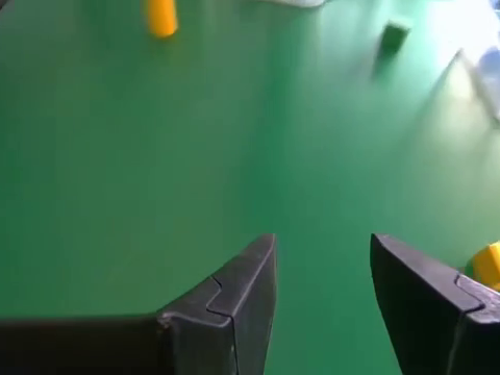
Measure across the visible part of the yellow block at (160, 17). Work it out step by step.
Physical span ~ 3.1 cm
Endpoints: (149, 19), (176, 16)
Span in the image = sqrt((176 - 149)**2 + (19 - 16)**2) = 27 px
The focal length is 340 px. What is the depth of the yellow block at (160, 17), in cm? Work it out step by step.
Depth = focal length * physical span / span in the image = 340 * 3.1 / 27 = 39.0 cm
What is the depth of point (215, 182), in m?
0.307
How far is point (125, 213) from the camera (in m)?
0.277
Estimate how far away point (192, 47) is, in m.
0.414
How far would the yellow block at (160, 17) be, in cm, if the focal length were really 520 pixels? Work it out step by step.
Depth = focal length * physical span / span in the image = 520 * 3.1 / 27 = 59.7 cm
